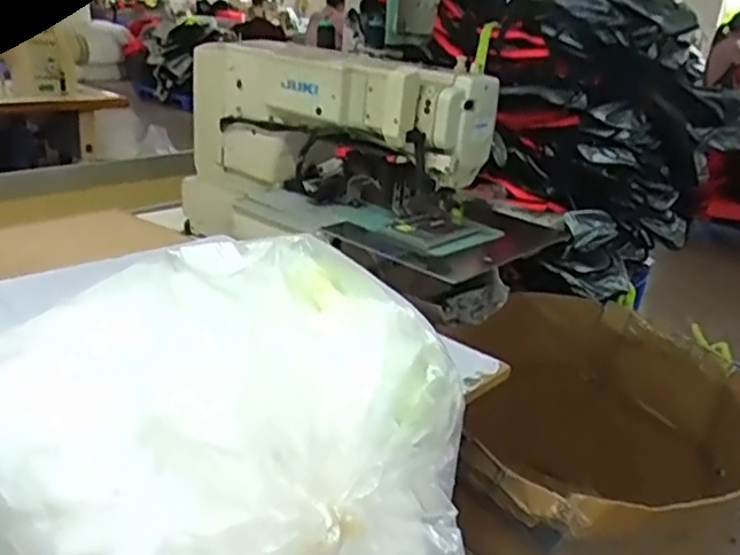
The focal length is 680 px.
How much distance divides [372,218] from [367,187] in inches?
2.51

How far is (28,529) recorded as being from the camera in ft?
1.383

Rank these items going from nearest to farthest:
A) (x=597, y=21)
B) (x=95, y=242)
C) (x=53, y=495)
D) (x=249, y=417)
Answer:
(x=53, y=495) → (x=249, y=417) → (x=95, y=242) → (x=597, y=21)

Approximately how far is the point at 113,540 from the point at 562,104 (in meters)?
1.466

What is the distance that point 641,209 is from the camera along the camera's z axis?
5.419 feet

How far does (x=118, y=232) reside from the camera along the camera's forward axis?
1.236m

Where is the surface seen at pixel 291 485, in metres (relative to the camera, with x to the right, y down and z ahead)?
(-0.052, 0.138, 0.447)

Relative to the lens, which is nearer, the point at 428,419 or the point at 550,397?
the point at 428,419

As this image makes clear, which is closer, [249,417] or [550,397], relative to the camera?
[249,417]

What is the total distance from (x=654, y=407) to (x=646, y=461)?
0.563 ft

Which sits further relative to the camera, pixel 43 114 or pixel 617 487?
pixel 43 114

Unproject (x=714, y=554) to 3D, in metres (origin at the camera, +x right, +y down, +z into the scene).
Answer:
(0.819, 0.659, 1.607)

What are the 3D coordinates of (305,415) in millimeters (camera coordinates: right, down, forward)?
(-46, 98, 481)

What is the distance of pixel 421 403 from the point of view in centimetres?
55.4

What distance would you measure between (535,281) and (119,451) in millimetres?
1384

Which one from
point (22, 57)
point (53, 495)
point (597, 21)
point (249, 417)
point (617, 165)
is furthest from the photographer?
point (22, 57)

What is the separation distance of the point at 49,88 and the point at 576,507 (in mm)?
2170

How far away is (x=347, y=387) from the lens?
517mm

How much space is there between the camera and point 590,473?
168.8cm

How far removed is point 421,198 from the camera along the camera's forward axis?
1120 millimetres

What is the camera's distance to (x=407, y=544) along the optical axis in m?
0.504

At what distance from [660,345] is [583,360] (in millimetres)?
166

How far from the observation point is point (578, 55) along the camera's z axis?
1.504m
